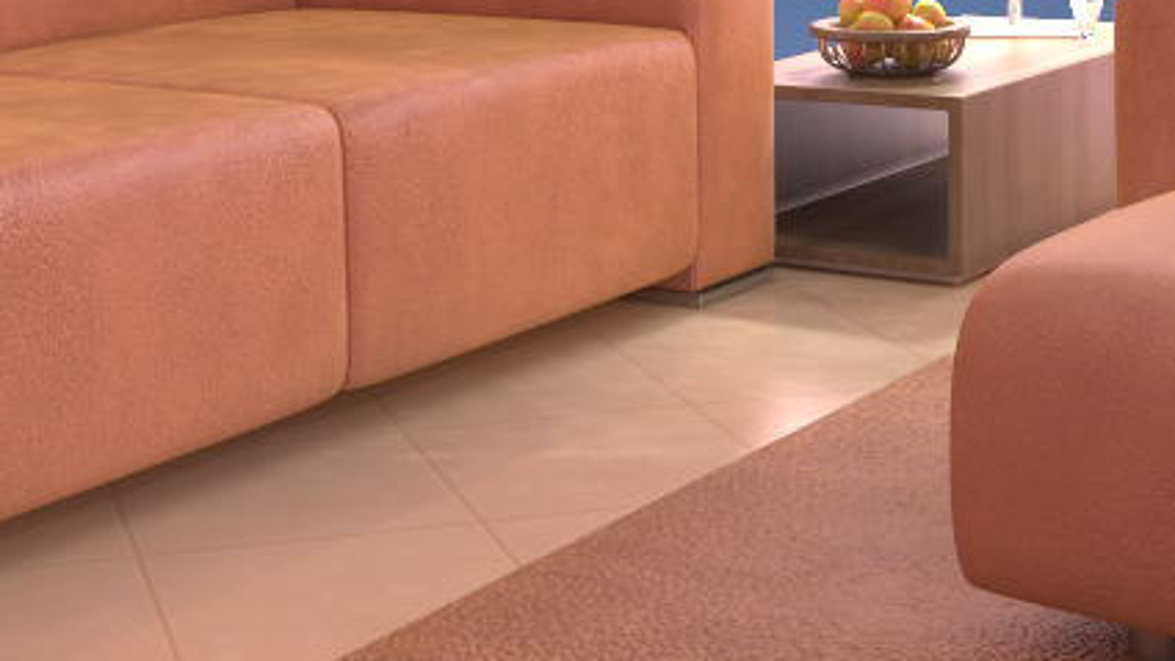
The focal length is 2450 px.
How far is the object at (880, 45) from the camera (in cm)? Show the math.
Endpoints: (811, 35), (969, 36)
Actual span ≈ 23.1 cm
Span in the image = √((969 - 811)² + (36 - 35)²) = 158 px
Depth = focal length × actual span / span in the image = 2450 × 23.1 / 158 = 358.2 cm
